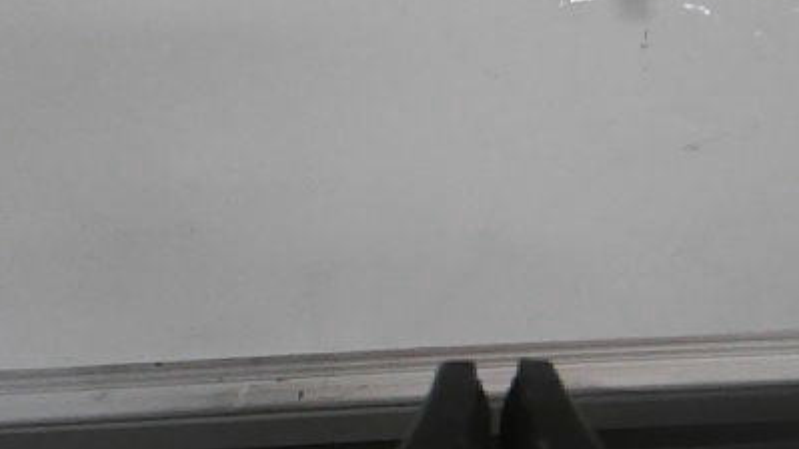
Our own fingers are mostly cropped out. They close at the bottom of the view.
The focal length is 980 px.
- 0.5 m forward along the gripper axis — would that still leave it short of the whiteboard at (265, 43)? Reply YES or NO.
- NO
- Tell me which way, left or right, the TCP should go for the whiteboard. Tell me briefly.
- Looks like left.
